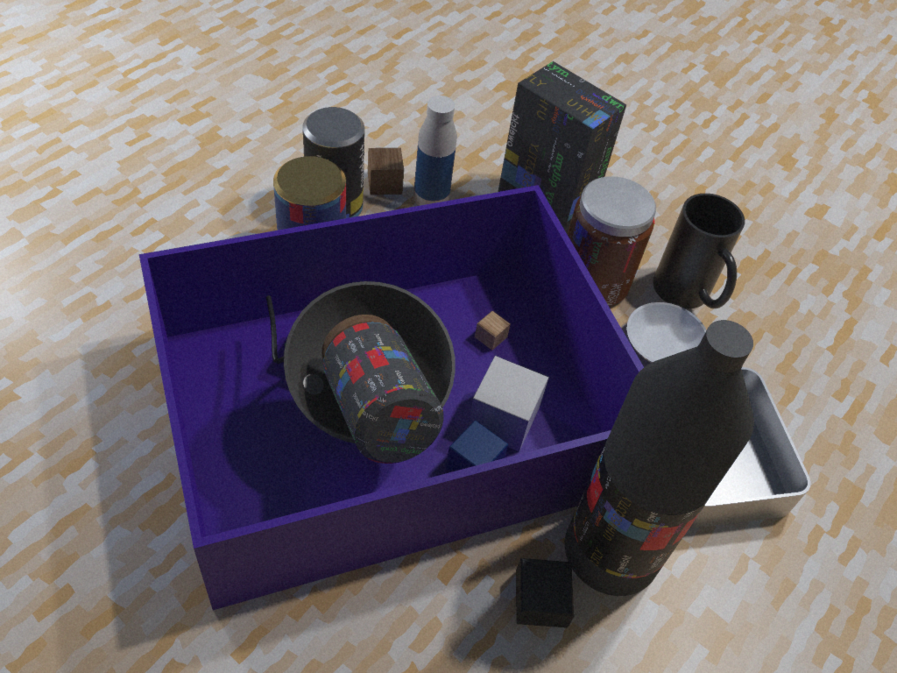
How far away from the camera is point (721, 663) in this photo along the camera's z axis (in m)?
0.745

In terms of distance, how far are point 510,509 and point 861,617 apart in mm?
326

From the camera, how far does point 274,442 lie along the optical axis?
0.833m

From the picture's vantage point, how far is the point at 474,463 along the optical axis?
0.795 m

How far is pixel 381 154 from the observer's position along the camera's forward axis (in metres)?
1.045

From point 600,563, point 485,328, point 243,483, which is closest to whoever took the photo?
point 600,563

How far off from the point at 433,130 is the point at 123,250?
36.3 centimetres

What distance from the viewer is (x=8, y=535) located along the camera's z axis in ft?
2.481

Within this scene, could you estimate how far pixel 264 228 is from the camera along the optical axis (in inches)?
39.65

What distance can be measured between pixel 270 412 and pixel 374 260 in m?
0.188

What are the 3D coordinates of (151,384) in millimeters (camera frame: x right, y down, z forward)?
(-290, 47, 864)

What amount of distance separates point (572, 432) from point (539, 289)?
16.9cm

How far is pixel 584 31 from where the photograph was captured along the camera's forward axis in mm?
1316

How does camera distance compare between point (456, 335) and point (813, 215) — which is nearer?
point (456, 335)

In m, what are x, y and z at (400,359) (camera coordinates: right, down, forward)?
(-0.039, 0.019, 0.717)

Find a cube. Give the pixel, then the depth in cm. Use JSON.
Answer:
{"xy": [508, 400], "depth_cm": 82.0}

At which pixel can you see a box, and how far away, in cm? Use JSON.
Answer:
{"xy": [560, 137], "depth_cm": 94.2}

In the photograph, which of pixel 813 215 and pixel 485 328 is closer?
pixel 485 328

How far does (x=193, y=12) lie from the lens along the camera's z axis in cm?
125.3
